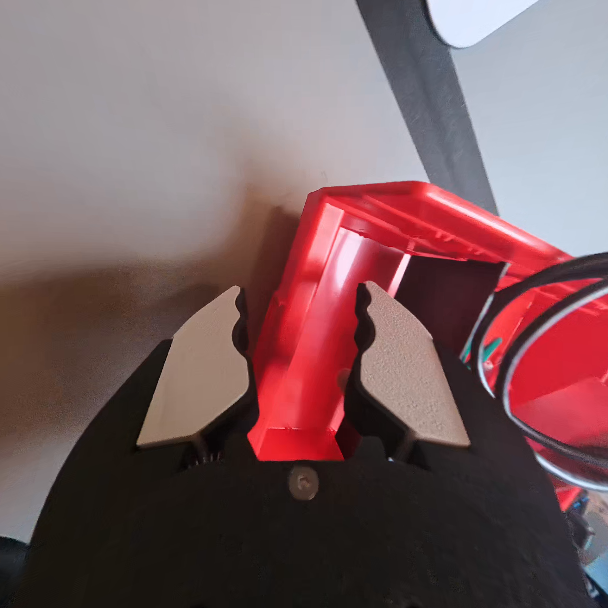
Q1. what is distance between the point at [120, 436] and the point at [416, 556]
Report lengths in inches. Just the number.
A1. 2.6

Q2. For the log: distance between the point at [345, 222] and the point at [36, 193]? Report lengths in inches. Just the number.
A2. 6.7

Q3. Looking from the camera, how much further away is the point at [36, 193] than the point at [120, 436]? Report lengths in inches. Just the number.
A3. 2.9

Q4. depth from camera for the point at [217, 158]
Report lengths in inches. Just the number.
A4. 6.0

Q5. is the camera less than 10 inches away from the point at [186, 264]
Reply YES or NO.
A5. YES.

